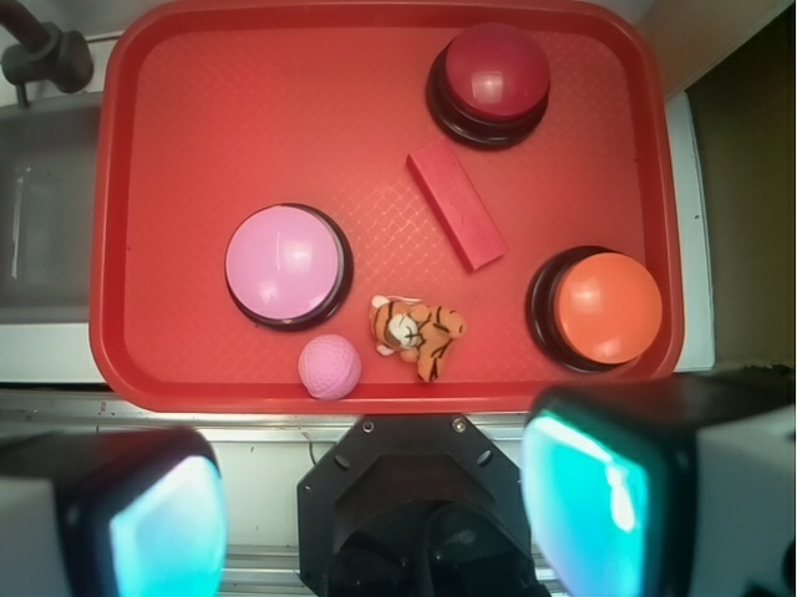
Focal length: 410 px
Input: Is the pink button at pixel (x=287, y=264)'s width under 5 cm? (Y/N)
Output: N.
